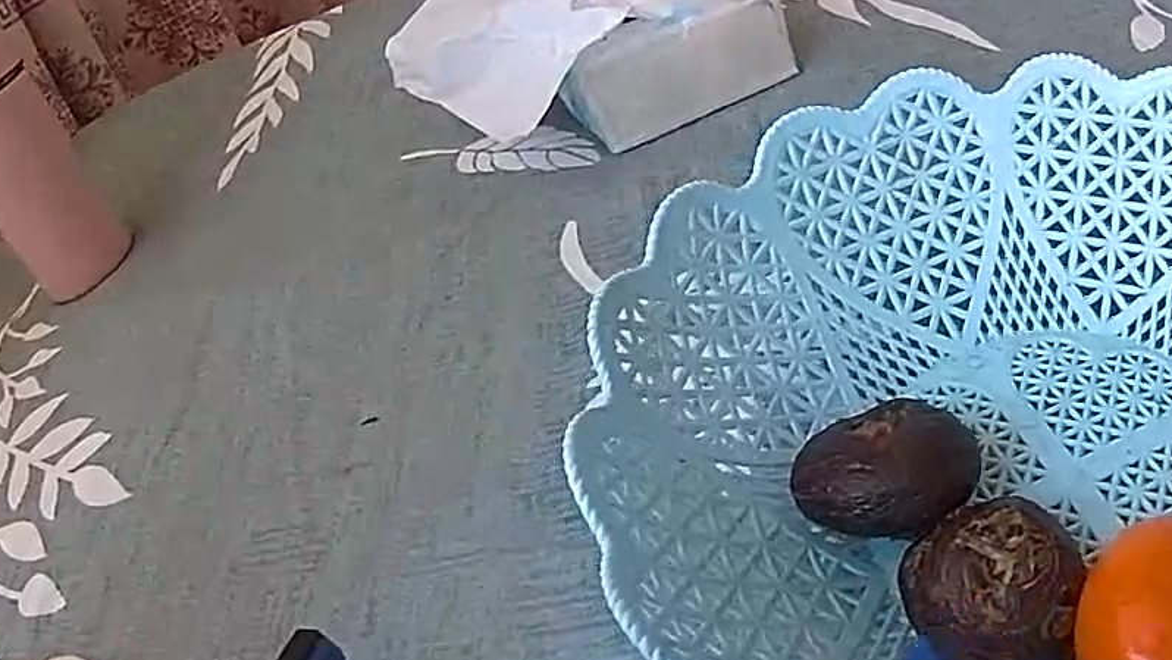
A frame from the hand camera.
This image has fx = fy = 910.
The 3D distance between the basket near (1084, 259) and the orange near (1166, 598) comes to 12.5 cm.
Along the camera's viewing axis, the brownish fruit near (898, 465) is 18.4 cm out.
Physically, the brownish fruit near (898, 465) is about 4.1 cm in length.
